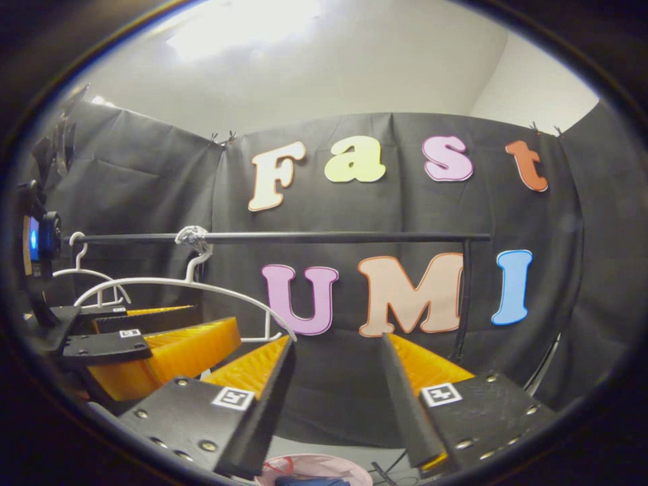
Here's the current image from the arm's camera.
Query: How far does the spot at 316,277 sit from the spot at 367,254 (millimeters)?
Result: 188 millimeters
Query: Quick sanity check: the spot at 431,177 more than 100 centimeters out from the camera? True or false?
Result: False
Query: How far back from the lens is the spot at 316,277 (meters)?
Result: 0.703 meters
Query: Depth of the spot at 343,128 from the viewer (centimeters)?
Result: 84.8 centimeters
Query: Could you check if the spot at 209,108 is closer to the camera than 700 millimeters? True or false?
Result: False
